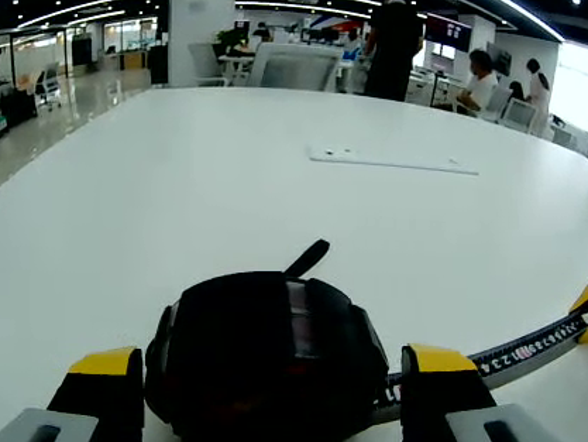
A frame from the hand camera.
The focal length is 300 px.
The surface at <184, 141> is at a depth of 41.3cm.
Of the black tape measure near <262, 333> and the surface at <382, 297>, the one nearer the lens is the black tape measure near <262, 333>.
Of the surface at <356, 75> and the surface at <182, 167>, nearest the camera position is the surface at <182, 167>.
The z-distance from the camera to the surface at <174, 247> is 22.1cm.
